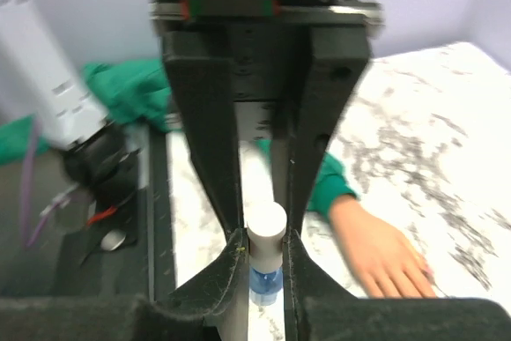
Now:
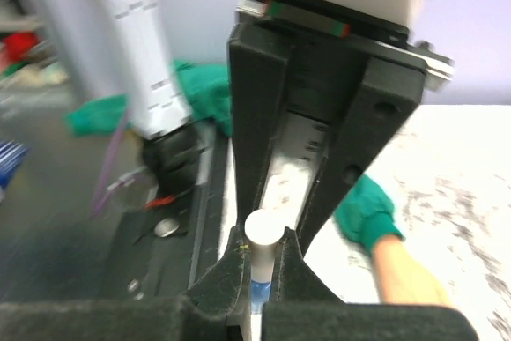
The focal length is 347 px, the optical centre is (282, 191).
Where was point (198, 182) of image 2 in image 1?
[141, 186]
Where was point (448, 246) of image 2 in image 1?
[403, 194]
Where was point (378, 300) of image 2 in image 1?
[345, 265]
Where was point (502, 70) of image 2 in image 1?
[426, 13]
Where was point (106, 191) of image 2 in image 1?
[40, 217]
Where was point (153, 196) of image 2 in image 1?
[93, 210]
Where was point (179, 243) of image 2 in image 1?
[130, 253]
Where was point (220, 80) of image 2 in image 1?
[141, 76]
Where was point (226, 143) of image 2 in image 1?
[164, 140]
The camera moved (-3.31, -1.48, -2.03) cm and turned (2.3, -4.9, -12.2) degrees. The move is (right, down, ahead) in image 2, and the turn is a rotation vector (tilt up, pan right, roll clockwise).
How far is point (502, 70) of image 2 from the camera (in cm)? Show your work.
In image 1: (426, 13)
Lens distortion: small
Without the rotation = (426, 13) rotated by (-2.3, 4.9, 12.2) degrees = (493, 61)
Disparity in x = 493 - 502 = -9 px, too small to triangulate
Estimated depth ≈ 77.3 cm
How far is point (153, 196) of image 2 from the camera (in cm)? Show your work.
In image 1: (93, 210)
Lens distortion: small
Without the rotation = (93, 210) rotated by (-2.3, 4.9, 12.2) degrees = (128, 187)
Disparity in x = 128 - 153 = -25 px
Pixels from centre = 128 - 282 = -154 px
Depth = (focal length × move right - pixels from centre × move ahead) / disparity = (347 × (-3.31) - (-154) × (-2.03)) / (-25) = (-1148.57 - 312.62) / (-25) = -1461.19 / (-25) = 58.4 cm
